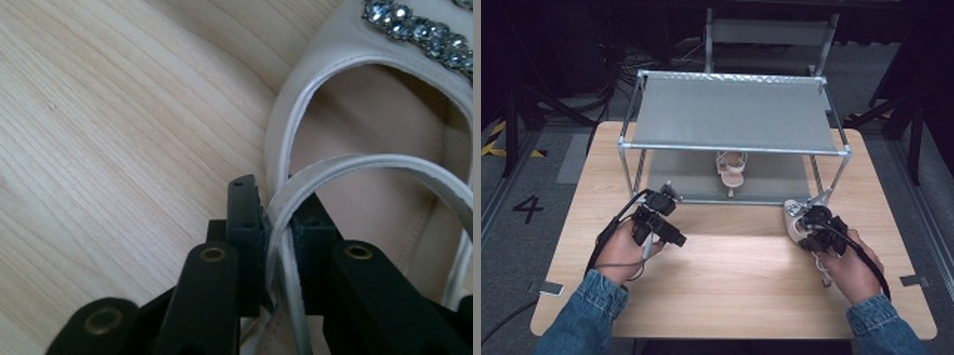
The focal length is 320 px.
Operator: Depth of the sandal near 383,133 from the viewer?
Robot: About 0.141 m
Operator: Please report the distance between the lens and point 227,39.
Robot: About 0.140 m
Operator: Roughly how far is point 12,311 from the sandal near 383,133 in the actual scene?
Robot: About 0.175 m
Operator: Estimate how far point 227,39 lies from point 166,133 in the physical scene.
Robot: About 0.049 m
